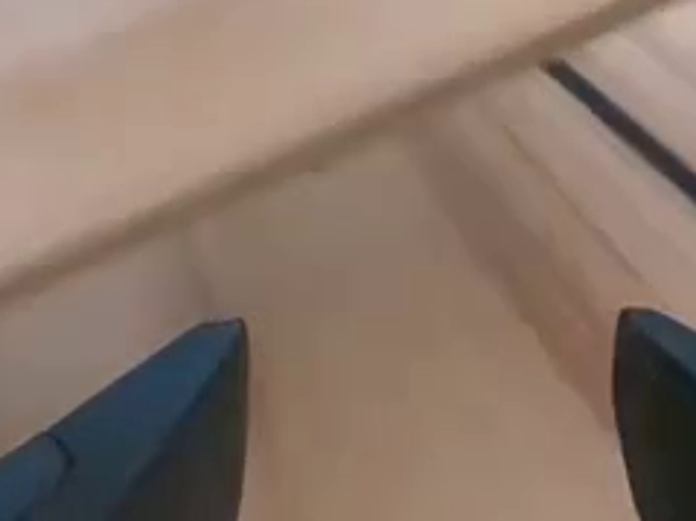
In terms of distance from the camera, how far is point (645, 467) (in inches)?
3.86

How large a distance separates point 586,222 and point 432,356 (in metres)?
0.10

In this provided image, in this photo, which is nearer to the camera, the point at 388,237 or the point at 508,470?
the point at 508,470

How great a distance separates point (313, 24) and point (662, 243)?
185mm

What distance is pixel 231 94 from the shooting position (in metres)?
0.29

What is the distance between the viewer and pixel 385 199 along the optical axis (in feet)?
1.50

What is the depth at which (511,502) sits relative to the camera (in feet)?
1.11

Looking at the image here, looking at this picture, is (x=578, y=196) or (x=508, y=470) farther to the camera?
(x=578, y=196)

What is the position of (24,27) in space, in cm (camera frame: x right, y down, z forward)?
(-12.3, -8.9, 35.2)

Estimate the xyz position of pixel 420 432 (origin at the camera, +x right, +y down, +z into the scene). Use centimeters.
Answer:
(2.8, 6.5, 36.7)

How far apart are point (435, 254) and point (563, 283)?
6.0cm

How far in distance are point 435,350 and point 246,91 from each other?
0.15 meters

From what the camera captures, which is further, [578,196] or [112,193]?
[578,196]

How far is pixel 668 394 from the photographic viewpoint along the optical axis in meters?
0.09

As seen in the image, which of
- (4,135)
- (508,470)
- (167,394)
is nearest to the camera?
(167,394)

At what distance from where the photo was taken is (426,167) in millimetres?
468

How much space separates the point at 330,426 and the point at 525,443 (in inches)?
3.02

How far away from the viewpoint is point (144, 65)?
315mm

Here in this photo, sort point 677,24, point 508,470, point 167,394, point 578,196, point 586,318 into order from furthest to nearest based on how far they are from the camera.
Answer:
point 677,24, point 578,196, point 586,318, point 508,470, point 167,394

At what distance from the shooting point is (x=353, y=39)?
29.7 cm

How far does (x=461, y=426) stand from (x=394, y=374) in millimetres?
38

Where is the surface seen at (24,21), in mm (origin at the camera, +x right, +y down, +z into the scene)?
(-124, -92, 356)

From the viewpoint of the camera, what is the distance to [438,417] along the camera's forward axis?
0.37 metres
